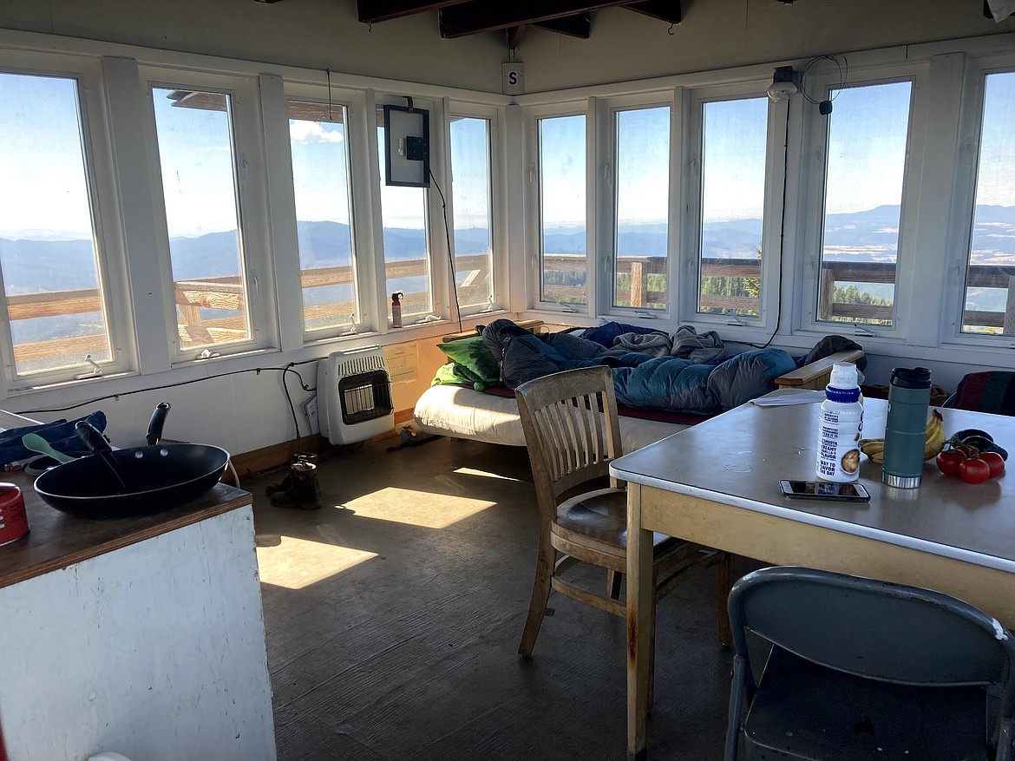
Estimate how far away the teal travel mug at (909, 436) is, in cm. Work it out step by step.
Edge pixels: (912, 369), (901, 489)
Physical size ≈ 26.0 cm
Size in the image = √((912 − 901)² + (489 − 369)²) = 121 px
Focal length ≈ 800 px
Depth = focal length × physical size / size in the image = 800 × 26.0 / 121 = 171.9 cm
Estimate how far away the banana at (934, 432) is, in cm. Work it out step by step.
Edge pixels: (934, 409), (929, 460)
Physical size ≈ 12.3 cm
Size in the image = √((934 − 929)² + (460 − 409)²) = 51 px
Depth = focal length × physical size / size in the image = 800 × 12.3 / 51 = 192.9 cm
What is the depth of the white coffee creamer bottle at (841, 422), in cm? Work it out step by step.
Edge pixels: (844, 362), (837, 483)
Physical size ≈ 26.6 cm
Size in the image = √((844 − 837)² + (483 − 362)²) = 121 px
Depth = focal length × physical size / size in the image = 800 × 26.6 / 121 = 175.9 cm
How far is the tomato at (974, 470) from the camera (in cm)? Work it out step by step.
Edge pixels: (957, 471), (990, 471)
Physical size ≈ 7.3 cm
Size in the image = 990 − 957 = 33 px
Depth = focal length × physical size / size in the image = 800 × 7.3 / 33 = 177.0 cm
